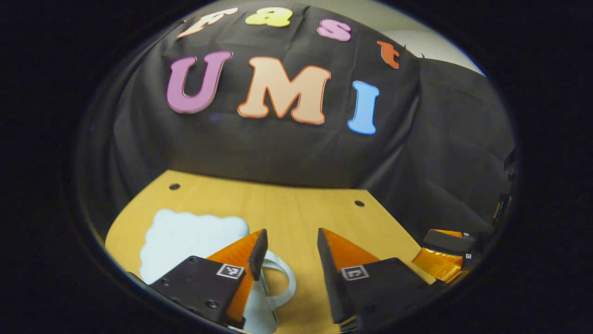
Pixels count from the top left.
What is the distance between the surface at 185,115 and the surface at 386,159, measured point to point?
103.2 cm.

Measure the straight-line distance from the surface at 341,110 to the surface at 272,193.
51.2 cm.

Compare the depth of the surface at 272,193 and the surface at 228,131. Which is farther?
The surface at 272,193.

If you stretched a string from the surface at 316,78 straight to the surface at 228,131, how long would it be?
41.4 cm.

